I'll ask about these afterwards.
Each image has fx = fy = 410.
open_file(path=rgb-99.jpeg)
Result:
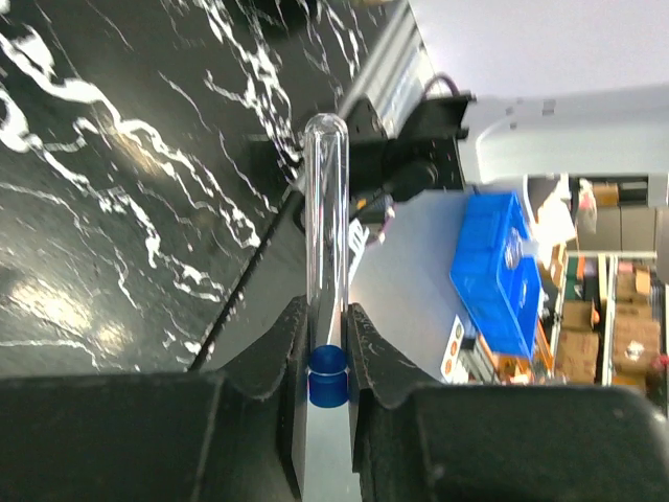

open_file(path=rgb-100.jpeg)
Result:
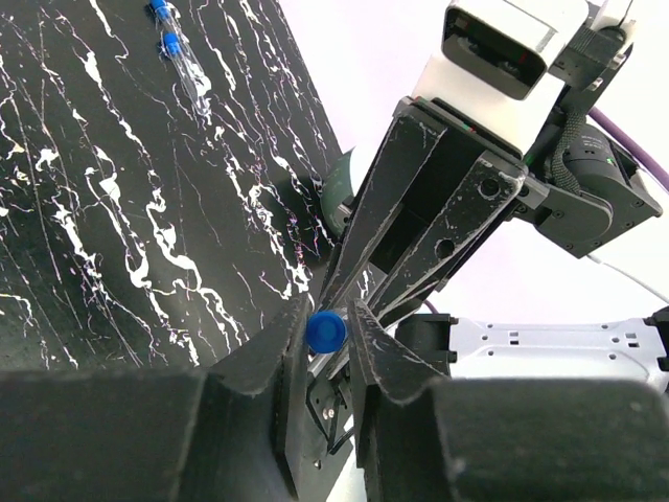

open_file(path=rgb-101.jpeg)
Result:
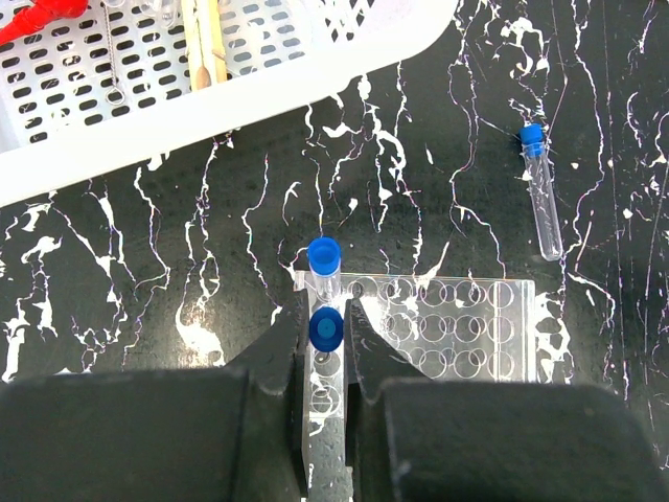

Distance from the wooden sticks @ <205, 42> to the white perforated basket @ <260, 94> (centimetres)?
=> approximately 10.8 cm
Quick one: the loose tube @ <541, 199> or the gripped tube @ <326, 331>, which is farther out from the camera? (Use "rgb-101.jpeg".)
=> the loose tube
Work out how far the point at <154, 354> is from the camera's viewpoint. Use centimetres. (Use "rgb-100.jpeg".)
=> approximately 32.8 cm
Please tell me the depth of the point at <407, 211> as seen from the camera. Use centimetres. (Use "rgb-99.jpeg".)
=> approximately 58.9 cm
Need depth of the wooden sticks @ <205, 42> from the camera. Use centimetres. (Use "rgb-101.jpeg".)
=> approximately 22.2 cm
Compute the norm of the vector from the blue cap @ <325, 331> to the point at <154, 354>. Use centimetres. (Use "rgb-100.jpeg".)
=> approximately 25.4 cm
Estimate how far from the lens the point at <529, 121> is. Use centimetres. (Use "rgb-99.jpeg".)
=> approximately 32.0 cm
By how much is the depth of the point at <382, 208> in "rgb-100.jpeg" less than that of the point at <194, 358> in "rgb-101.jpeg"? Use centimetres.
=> 4.5 cm
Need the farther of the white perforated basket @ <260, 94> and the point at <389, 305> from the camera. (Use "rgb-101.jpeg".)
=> the point at <389, 305>
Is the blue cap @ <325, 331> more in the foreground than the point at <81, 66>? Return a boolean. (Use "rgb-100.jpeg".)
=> true
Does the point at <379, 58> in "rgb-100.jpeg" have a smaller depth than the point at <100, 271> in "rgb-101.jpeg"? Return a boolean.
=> false
